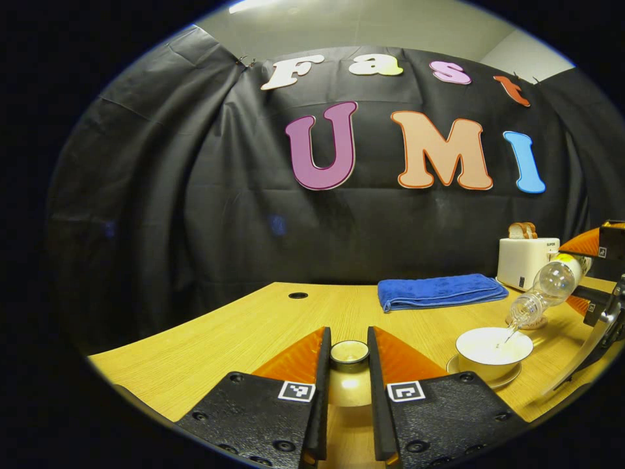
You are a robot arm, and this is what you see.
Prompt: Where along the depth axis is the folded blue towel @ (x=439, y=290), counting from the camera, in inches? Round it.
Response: 17 in.

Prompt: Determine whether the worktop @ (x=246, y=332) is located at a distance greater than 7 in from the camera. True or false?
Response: True.

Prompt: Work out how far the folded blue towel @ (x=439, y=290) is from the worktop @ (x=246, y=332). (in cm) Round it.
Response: 45 cm.

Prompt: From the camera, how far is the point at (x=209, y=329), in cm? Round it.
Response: 31 cm.

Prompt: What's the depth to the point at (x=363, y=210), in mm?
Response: 619 mm.

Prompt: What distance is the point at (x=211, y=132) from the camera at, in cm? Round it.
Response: 60 cm.

